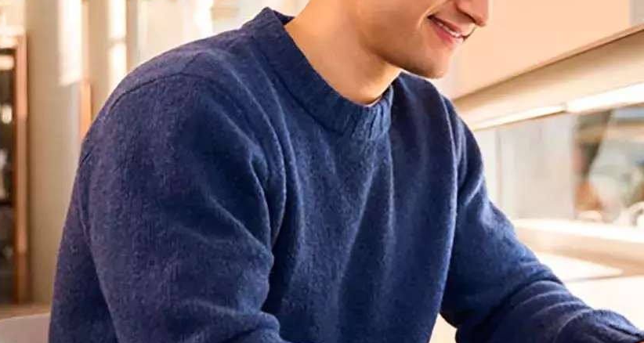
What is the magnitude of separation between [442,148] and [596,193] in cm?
251

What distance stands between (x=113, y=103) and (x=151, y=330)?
10.8 inches

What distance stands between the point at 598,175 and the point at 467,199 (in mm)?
2406

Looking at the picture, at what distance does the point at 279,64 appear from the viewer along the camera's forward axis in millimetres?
1338

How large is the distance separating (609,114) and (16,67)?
6.66 metres

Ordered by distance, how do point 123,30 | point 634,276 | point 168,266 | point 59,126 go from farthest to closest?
point 123,30 → point 59,126 → point 634,276 → point 168,266

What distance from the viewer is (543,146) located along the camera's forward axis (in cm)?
465

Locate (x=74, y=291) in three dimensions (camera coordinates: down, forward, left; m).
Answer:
(0.13, 1.27, 0.26)

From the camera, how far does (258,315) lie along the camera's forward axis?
1061mm

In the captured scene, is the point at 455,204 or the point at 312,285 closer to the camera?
the point at 312,285

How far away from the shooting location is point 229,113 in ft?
3.92

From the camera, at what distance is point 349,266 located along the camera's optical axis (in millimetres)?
1359

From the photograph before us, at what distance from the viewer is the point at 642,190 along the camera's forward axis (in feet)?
10.9

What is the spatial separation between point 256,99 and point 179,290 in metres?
0.28

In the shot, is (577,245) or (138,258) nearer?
(138,258)

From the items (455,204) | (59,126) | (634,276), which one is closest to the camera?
(455,204)

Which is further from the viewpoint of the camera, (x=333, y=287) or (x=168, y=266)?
(x=333, y=287)

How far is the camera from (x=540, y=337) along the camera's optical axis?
1.40 metres

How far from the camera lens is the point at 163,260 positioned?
1.07m

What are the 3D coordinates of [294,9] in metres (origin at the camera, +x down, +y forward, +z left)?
(-1.23, 8.89, 0.21)

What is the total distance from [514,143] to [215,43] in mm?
3879

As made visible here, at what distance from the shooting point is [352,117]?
53.6 inches

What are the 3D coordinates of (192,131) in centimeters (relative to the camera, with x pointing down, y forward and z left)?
(-4, 114, 13)
